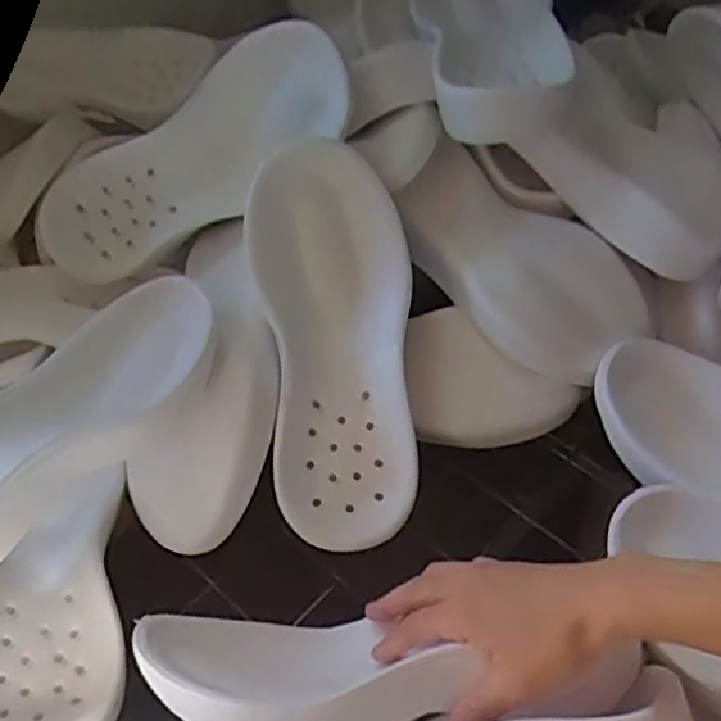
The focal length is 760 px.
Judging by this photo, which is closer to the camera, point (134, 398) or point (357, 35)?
point (134, 398)

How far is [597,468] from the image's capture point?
2.066ft

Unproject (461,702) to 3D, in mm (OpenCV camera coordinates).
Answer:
(55, 187, 418)

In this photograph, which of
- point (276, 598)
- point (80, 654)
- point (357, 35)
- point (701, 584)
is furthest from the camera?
point (357, 35)

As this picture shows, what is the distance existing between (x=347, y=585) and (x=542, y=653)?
0.633 ft

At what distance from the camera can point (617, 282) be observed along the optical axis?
60.6 centimetres

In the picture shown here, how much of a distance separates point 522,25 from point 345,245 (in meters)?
0.276

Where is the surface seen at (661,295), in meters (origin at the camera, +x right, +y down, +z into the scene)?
(0.242, -0.052, 0.614)

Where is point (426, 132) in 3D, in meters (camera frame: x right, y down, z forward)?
(0.055, -0.190, 0.636)

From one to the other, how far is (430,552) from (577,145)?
13.41 inches

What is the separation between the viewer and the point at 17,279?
65.9cm

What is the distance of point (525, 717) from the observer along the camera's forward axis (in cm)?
39.8

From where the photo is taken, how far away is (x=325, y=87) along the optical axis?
59.1cm

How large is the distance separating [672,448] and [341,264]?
277 millimetres

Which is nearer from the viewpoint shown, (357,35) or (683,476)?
(683,476)

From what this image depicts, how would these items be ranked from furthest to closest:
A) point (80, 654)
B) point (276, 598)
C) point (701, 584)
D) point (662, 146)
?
point (662, 146) > point (276, 598) > point (80, 654) > point (701, 584)

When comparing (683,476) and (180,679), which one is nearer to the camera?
(180,679)

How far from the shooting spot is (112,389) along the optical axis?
0.532 metres

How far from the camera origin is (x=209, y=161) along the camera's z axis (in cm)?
65.5

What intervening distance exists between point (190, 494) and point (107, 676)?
0.465ft

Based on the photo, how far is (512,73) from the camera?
0.618 m

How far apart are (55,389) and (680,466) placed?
441 millimetres

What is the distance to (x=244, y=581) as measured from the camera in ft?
1.870
